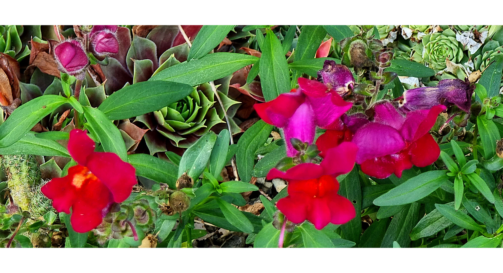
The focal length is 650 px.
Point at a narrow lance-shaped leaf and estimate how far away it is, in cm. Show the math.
Location: (205, 68)
Endpoints: (149, 80), (258, 58)
Size in pixels = √((258 - 149)² + (80 - 58)²) = 111 px
Real size ≈ 4.9 cm
Distance = focal length × real size / size in pixels = 650 × 4.9 / 111 = 28.7 cm
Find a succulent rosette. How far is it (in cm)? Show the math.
Location: (441, 49)
Endpoints: (423, 49), (462, 49)
Size in pixels = 462 - 423 = 39 px
Real size ≈ 2.4 cm
Distance = focal length × real size / size in pixels = 650 × 2.4 / 39 = 40.0 cm
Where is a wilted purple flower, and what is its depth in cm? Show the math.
Location: (439, 96)
Endpoints: (400, 102), (474, 89)
Size in pixels = √((474 - 400)² + (102 - 89)²) = 75 px
Real size ≈ 2.9 cm
Distance = focal length × real size / size in pixels = 650 × 2.9 / 75 = 25.1 cm
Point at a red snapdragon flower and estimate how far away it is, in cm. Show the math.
Location: (90, 183)
Endpoints: (73, 227), (103, 152)
Size in pixels = √((103 - 73)² + (227 - 152)²) = 81 px
Real size ≈ 3.0 cm
Distance = focal length × real size / size in pixels = 650 × 3.0 / 81 = 24.1 cm
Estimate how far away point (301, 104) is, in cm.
24.0
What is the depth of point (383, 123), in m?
0.24
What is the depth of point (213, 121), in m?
0.38
